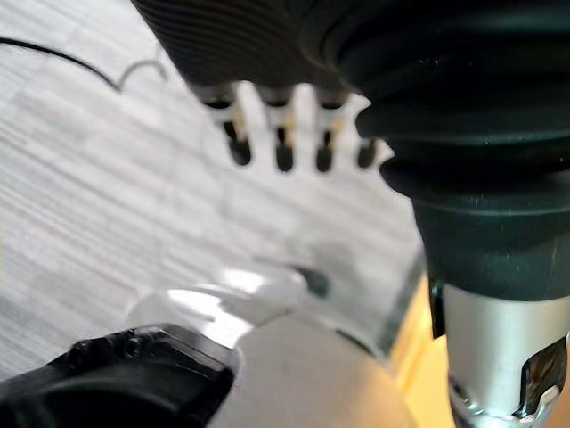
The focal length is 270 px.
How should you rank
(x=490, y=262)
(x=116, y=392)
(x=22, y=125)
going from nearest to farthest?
(x=490, y=262) < (x=116, y=392) < (x=22, y=125)

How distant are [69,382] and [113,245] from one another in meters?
0.519

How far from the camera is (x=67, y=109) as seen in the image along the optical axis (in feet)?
1.821

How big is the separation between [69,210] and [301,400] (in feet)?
2.045

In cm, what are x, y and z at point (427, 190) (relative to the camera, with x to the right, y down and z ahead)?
(3.1, -0.7, 6.2)

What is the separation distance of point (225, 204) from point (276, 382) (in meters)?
0.505

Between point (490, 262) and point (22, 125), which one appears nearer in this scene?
point (490, 262)

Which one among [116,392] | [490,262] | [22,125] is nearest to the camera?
[490,262]

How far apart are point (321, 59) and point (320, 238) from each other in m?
0.545

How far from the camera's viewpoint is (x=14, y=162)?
1.713 ft

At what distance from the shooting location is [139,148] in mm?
566

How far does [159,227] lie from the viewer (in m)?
0.546

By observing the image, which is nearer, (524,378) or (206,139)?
(524,378)

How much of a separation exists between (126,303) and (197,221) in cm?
20.1

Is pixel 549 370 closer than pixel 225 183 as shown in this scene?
Yes

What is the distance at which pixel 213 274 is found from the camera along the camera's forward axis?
55.0 cm

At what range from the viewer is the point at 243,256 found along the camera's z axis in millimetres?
566

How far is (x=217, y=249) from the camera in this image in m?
0.557

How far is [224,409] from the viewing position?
3.26 inches

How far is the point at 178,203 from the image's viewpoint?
0.559 m

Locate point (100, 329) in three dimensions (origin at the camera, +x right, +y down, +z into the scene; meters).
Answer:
(-0.359, 0.199, 0.499)

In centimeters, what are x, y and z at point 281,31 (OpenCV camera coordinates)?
(-0.3, -5.4, 7.6)

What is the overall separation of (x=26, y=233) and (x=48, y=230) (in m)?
0.038
